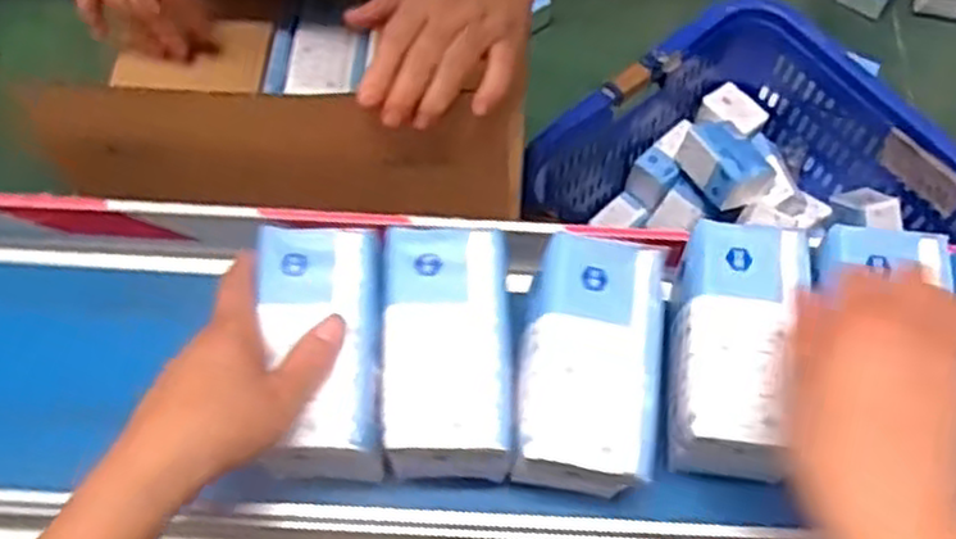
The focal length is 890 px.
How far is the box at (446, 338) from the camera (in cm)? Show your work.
Endpoints: (448, 228), (448, 477)
Actual size: about 13.7 cm
Size in pixels = 477 - 228 = 249 px
Depth = focal length * actual size / size in pixels = 890 * 13.7 / 249 = 49.0 cm
